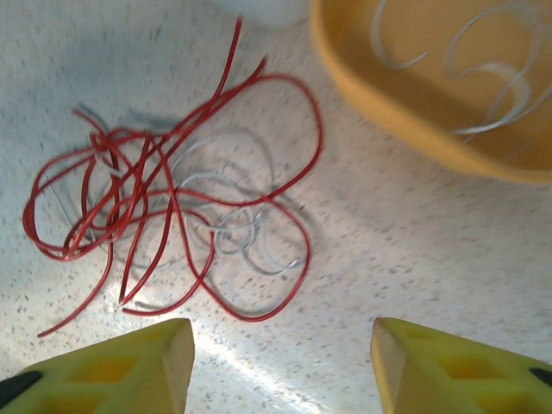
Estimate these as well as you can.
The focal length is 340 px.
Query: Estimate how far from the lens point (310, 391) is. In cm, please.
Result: 22.3 centimetres
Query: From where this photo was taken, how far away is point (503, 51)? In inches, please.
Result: 8.2 inches
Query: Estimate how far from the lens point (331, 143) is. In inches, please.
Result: 8.9 inches
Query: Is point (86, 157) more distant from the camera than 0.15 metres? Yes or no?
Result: yes
